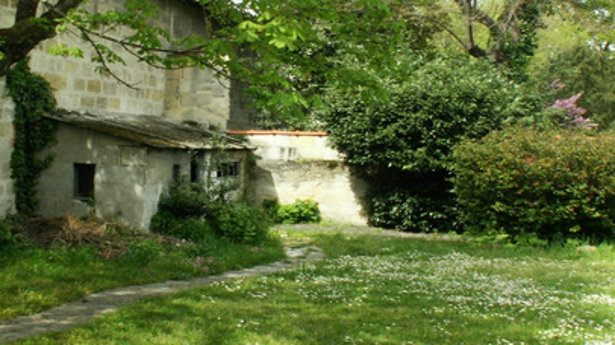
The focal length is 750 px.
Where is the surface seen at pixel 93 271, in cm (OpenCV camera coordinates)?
(-257, 119, 896)

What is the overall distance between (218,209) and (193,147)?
1.10 meters

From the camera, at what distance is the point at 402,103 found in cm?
1523

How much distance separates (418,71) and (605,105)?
47.1ft

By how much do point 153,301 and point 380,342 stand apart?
256cm

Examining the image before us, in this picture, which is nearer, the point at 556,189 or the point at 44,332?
the point at 44,332

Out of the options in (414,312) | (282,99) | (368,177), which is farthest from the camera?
(368,177)

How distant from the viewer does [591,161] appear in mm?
13189

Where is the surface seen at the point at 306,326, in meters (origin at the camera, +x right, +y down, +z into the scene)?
(-0.01, 1.39, 6.90)

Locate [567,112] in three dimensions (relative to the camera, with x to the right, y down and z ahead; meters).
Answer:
(5.81, -1.35, 17.17)

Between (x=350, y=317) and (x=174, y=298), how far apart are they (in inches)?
74.5

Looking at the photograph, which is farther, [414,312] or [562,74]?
[562,74]

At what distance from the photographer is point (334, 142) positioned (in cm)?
1603

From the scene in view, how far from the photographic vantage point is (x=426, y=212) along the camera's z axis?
15636 mm

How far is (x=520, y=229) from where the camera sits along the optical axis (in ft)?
45.4

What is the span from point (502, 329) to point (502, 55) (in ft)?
40.7

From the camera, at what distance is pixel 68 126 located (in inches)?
451

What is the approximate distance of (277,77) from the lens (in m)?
6.67

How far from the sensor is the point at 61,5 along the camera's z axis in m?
7.29

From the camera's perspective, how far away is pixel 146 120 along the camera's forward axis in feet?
45.6

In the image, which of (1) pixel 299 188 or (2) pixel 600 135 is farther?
(1) pixel 299 188

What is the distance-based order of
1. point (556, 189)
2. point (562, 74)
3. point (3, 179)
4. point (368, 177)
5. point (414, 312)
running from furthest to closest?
1. point (562, 74)
2. point (368, 177)
3. point (556, 189)
4. point (3, 179)
5. point (414, 312)

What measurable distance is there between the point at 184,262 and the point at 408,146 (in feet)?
21.7
